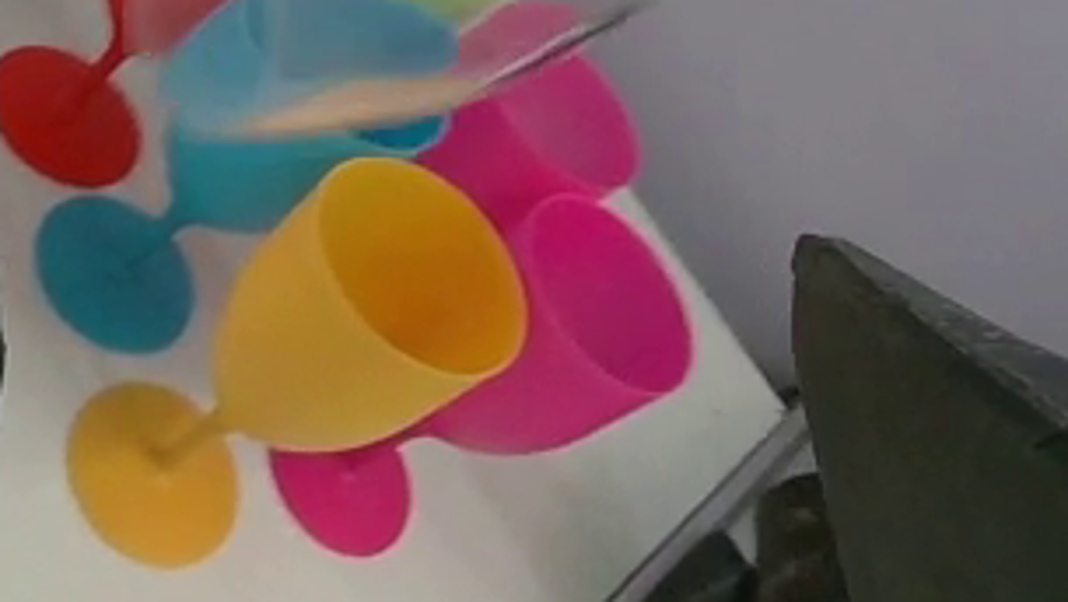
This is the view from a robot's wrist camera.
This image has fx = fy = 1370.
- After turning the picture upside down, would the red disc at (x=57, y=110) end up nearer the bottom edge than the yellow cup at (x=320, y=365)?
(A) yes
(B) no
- (A)
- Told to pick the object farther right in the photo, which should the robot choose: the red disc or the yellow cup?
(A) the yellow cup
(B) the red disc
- (A)
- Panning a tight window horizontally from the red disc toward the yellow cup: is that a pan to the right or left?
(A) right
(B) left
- (A)
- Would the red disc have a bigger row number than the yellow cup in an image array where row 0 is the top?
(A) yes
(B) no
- (B)
